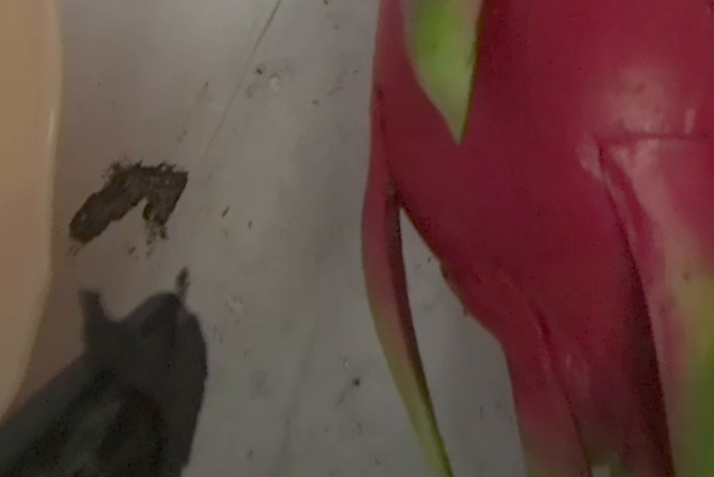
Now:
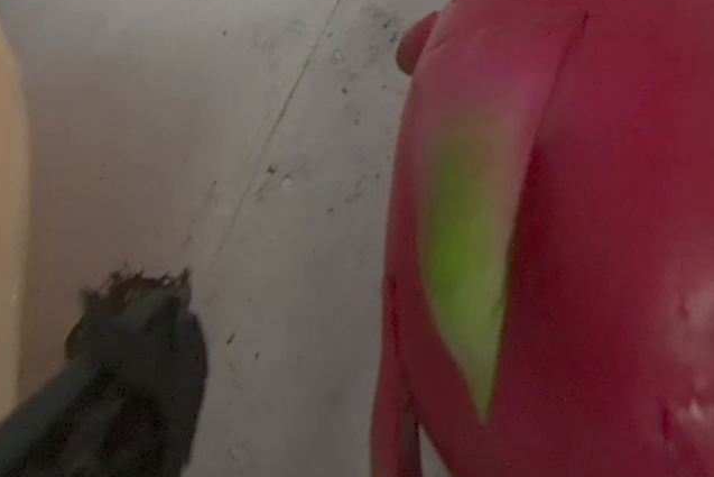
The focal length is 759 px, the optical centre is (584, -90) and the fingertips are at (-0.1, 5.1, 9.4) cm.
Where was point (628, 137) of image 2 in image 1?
out of view
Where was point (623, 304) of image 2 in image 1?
[568, 68]
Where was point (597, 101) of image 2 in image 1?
out of view
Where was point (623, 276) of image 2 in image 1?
[568, 48]
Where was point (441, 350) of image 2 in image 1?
[423, 100]
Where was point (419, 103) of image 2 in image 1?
out of view
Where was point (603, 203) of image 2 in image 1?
out of view
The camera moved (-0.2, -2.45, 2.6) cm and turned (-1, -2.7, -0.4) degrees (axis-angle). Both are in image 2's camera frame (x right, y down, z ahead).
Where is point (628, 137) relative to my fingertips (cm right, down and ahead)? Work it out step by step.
In image 1: out of view, so can't triangulate
Depth by eye ≈ 10.1 cm
Right of the camera ≈ 0.6 cm
Down from the camera ≈ 2.8 cm
Offset = (right, down, depth) - fingertips = (0.6, 2.8, 10.1) - (-0.1, 5.1, 9.4) = (0.7, -2.3, 0.7) cm
If I closed now, would that point be between the fingertips? no
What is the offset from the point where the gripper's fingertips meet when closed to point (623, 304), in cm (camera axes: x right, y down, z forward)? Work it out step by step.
In image 1: (568, 68)
Lens distortion: small
With the camera's turn undone = (568, 68) rotated by (1, 2.7, 0.4) degrees = (603, 54)
Shift in y = 54 - 304 = -250 px
Pixels from centre = 54 - (-90) = 144 px
Depth = (focal length · move down - pixels from centre · move ahead) / shift = (759 · (-2.45) - 144 · 2.6) / (-250) = (-1859.55 - 374.4) / (-250) = -2233.95 / (-250) = 8.9 cm
Right of the camera ≈ 0.5 cm
Down from the camera ≈ 4.3 cm
Offset = (right, down, depth) - fingertips = (0.5, 4.3, 8.9) - (-0.1, 5.1, 9.4) = (0.6, -0.8, -0.5) cm
If I closed now, would that point be between the fingertips? yes
